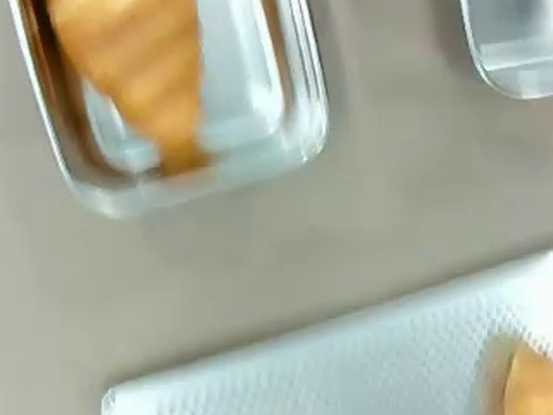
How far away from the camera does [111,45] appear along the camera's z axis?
27.6 centimetres

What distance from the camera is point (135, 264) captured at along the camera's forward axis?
350mm

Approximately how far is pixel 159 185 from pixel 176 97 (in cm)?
4.6

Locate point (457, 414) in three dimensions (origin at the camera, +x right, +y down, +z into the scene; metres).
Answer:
(0.130, 0.148, 0.420)

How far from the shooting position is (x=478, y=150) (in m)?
0.373

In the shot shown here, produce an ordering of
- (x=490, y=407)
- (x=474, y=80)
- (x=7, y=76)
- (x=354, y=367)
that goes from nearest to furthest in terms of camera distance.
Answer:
1. (x=7, y=76)
2. (x=474, y=80)
3. (x=354, y=367)
4. (x=490, y=407)

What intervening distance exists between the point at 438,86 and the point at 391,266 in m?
0.113

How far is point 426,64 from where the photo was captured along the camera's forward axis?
1.158ft

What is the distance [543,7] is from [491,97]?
7.0 centimetres

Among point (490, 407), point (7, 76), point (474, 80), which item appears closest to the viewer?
point (7, 76)

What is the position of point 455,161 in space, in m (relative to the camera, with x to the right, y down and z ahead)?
(0.109, -0.030, 0.372)

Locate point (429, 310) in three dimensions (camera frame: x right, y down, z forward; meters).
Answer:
(0.099, 0.066, 0.392)

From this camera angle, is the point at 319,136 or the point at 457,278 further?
the point at 457,278

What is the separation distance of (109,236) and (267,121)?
0.109 metres

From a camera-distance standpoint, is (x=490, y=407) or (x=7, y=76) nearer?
(x=7, y=76)

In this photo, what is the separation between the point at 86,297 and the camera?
34.9 centimetres

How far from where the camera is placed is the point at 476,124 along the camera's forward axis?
0.368m

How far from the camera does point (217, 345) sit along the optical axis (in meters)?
0.372

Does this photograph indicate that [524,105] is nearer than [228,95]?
No

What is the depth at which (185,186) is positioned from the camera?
287 mm

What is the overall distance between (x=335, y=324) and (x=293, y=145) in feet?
0.457

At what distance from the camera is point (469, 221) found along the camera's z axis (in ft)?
1.260

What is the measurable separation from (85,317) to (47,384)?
5.3 cm
